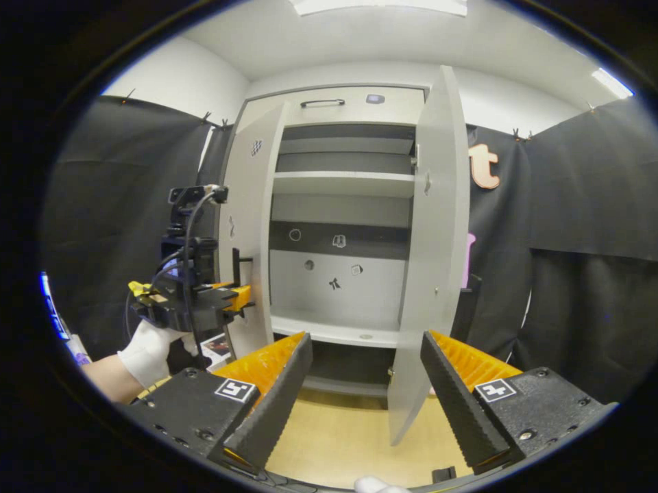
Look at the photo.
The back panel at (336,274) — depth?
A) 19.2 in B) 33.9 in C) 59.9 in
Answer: B) 33.9 in
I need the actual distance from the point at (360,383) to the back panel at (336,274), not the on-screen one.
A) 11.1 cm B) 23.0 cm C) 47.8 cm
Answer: C) 47.8 cm
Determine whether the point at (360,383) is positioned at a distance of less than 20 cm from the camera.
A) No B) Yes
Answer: A) No
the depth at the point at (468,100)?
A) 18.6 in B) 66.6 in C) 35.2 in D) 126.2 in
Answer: C) 35.2 in
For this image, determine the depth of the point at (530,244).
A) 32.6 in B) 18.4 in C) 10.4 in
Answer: A) 32.6 in
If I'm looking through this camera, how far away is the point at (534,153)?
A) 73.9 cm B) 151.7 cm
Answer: A) 73.9 cm
